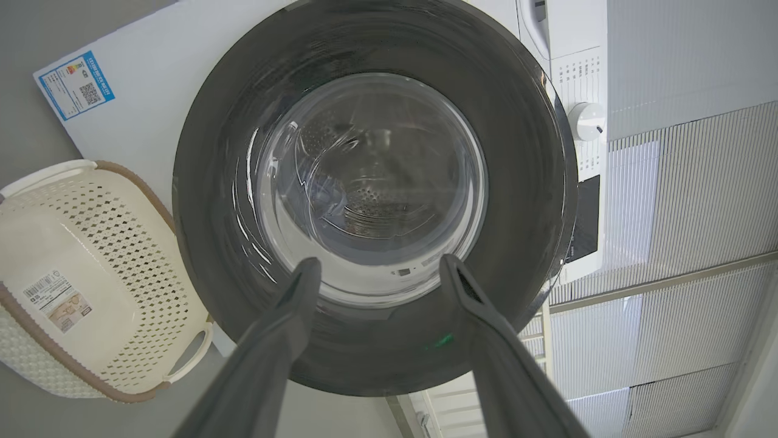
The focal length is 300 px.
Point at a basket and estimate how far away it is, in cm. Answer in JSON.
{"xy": [104, 315], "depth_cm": 42.7}
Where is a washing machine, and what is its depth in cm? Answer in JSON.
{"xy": [379, 142], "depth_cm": 43.8}
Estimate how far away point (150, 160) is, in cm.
43.0
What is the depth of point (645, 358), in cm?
164.9
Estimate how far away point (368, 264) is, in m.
0.50
